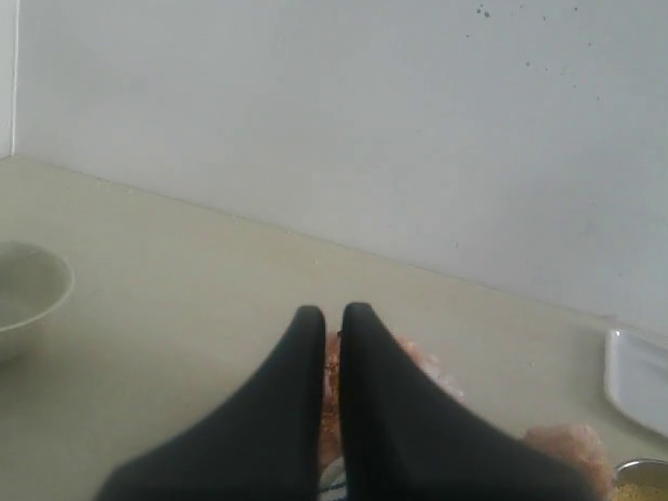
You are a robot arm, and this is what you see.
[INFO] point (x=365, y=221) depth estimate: 70.3 centimetres.
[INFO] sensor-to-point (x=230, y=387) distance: 43.1 centimetres.
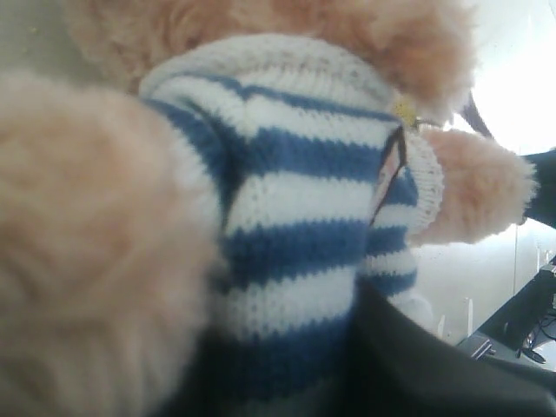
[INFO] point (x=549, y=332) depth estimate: 120.1 centimetres.
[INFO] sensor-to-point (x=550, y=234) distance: 114.8 centimetres.
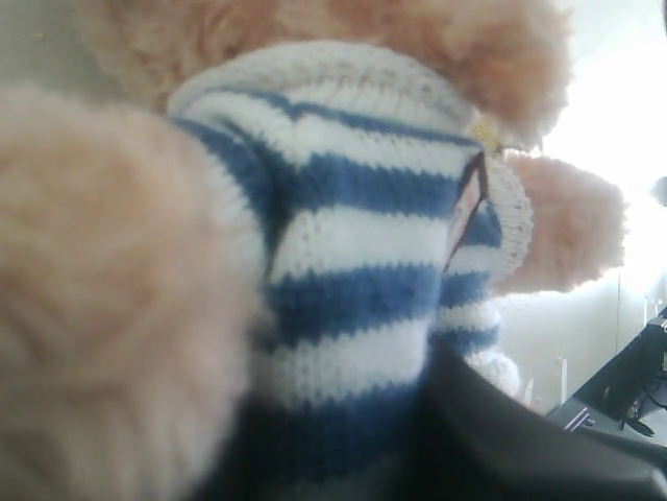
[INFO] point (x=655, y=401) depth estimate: 120.6 centimetres.
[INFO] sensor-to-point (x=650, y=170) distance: 106.6 centimetres.
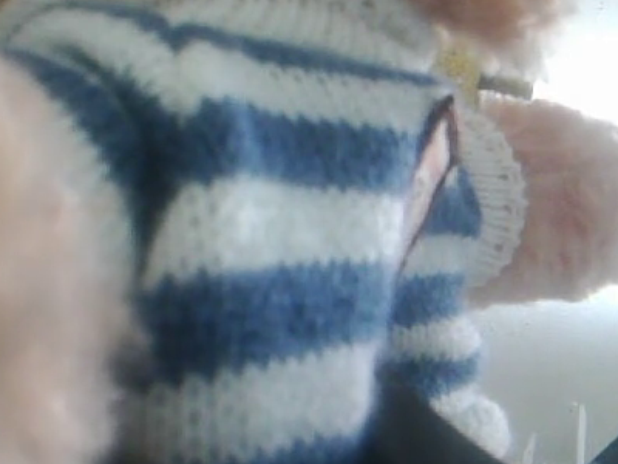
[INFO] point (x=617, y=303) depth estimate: 72.5 centimetres.
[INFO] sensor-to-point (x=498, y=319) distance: 49.4 centimetres.
